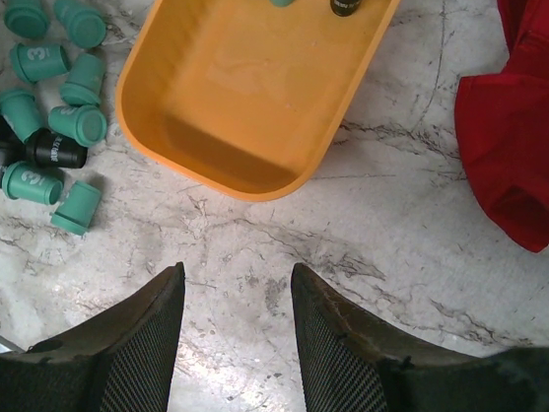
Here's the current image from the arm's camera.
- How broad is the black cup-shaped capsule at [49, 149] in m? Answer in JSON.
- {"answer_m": 0.028}
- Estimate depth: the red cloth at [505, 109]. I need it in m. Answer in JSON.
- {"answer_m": 0.294}
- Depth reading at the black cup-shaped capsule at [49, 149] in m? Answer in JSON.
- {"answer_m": 0.335}
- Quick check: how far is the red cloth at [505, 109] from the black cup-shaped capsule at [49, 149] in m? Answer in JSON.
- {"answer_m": 0.373}
